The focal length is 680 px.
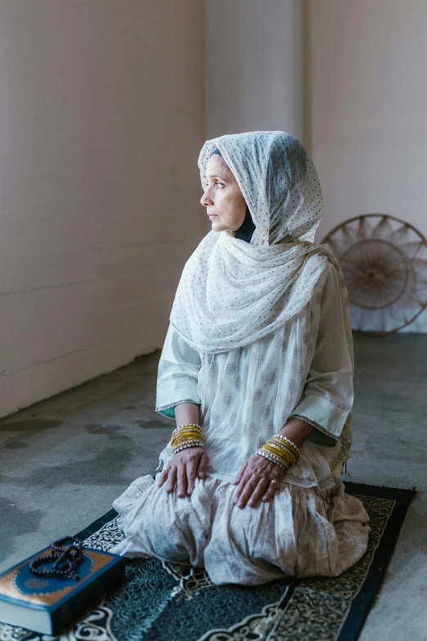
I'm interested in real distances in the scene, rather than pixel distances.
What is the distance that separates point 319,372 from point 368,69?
438cm

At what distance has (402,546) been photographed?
192cm

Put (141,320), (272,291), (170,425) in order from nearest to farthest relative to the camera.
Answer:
1. (272,291)
2. (170,425)
3. (141,320)

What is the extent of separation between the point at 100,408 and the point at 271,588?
1988 mm

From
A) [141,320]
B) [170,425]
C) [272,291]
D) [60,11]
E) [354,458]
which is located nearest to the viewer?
[272,291]

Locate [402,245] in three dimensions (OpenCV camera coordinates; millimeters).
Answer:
(1537, -613, 5570)

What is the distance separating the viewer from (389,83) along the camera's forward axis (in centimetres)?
550

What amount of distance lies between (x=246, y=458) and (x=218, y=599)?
36cm

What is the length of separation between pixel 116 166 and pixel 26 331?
1.37 meters

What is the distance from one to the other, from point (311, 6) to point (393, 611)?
5249 millimetres

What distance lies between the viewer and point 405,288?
5.54 metres

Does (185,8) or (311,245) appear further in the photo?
(185,8)

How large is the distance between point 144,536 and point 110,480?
0.73 m

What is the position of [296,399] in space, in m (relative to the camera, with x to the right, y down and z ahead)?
(0.22, 0.21, 1.81)

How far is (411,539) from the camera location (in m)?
1.96

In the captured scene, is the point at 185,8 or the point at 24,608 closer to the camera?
the point at 24,608

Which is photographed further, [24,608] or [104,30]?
[104,30]

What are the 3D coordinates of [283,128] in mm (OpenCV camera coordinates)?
(573, -1574, 5594)

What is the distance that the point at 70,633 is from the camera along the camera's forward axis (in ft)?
4.85

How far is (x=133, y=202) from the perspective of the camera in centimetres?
464

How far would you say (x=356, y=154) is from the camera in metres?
5.66

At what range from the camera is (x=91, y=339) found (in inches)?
165

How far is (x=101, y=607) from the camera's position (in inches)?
62.3
